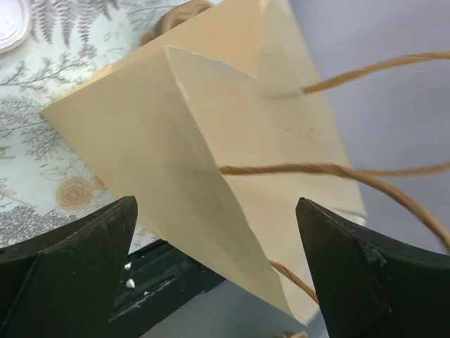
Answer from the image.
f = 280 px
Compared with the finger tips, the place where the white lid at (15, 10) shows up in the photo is higher.
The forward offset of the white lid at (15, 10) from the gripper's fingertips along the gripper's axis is 0.219 m.
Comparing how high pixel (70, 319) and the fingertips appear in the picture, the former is lower.
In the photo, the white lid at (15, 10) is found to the left of the gripper.
